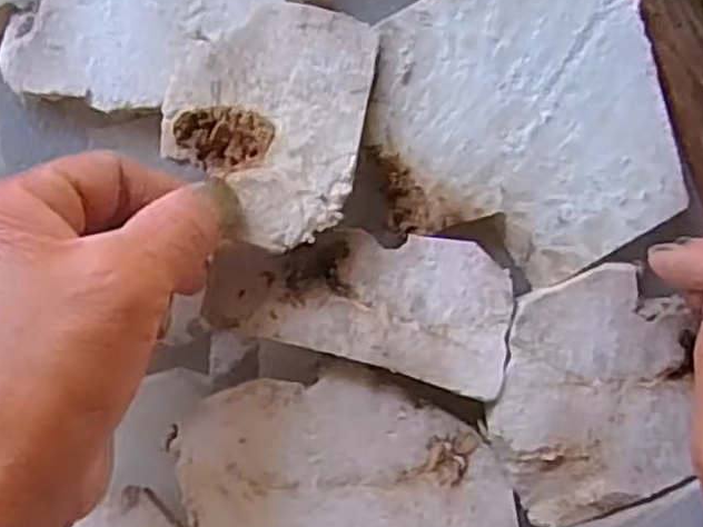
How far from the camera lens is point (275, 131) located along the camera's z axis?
0.269 metres

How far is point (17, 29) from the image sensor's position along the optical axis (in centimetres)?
28.0

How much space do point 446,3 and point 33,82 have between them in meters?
0.145

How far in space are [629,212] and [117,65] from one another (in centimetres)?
18.7

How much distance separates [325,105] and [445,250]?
0.066 meters

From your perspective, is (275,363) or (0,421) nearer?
(0,421)

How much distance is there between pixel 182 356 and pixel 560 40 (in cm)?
19.1

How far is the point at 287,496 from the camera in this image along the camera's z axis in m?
0.281

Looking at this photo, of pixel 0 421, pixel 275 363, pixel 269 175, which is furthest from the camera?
pixel 275 363

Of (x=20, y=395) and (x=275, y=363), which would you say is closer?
(x=20, y=395)

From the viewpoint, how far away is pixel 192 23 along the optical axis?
28.4cm

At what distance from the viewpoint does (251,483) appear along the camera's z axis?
0.280 m

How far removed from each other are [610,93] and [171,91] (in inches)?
5.97

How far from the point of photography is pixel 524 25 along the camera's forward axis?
28.0cm

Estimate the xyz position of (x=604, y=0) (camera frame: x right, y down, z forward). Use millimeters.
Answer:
(90, -93, 279)

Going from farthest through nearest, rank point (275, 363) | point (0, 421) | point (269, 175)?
point (275, 363), point (269, 175), point (0, 421)

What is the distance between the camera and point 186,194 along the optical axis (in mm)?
245

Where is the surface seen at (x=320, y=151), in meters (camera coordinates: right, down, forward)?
(-0.010, -0.037, 0.270)

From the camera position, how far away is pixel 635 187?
0.284 m

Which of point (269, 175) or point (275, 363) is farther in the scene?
point (275, 363)

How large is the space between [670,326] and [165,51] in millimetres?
204

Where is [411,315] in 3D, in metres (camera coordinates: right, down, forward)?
(0.021, 0.018, 0.280)

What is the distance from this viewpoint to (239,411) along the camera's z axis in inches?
11.07
